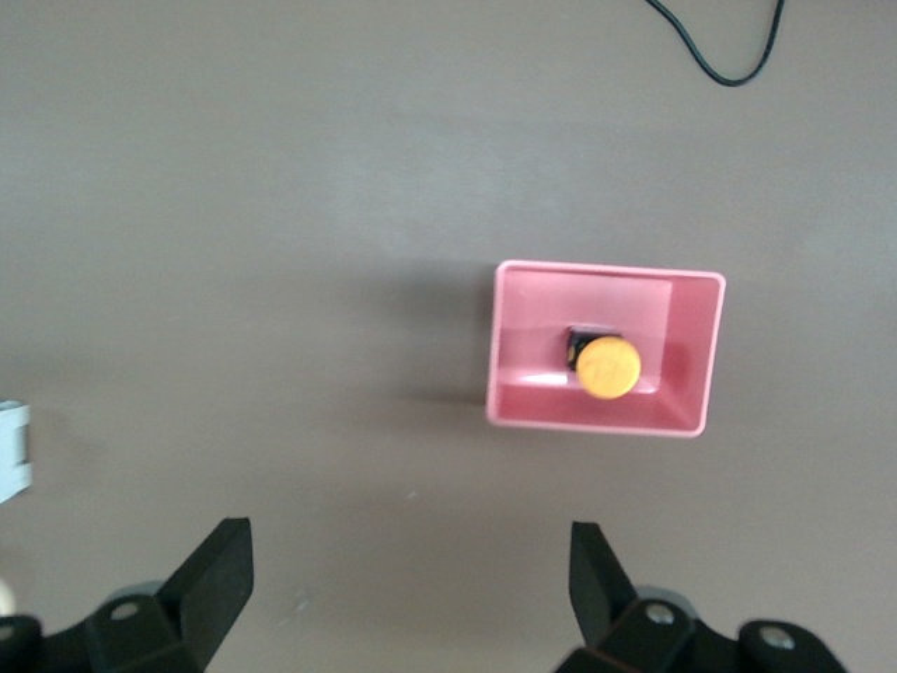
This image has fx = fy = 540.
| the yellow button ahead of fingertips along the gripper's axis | 7.0 inches |
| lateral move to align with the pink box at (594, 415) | 4.5 inches to the right |
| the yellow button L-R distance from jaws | 4.3 inches to the right |
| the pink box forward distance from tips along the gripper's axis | 8.5 inches |
